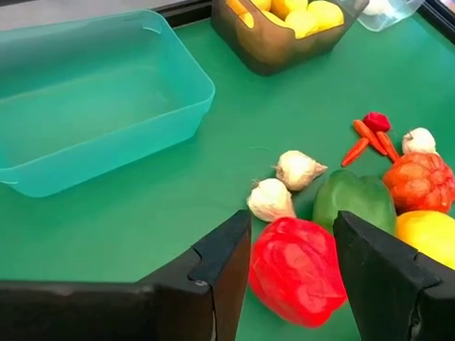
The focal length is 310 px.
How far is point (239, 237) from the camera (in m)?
0.083
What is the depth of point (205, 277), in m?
0.061
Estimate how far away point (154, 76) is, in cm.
34.8
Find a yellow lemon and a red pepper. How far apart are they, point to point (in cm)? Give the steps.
Yellow lemon: at (300, 20), depth ~ 40.4 cm
Red pepper: at (296, 283), depth ~ 22.0 cm
Offset across the image ~ 28.3 cm
Depth offset = 40.4 - 22.0 = 18.4 cm
Total distance = sqrt(offset across the image**2 + depth offset**2) = sqrt(28.3**2 + 18.4**2) = 33.8 cm
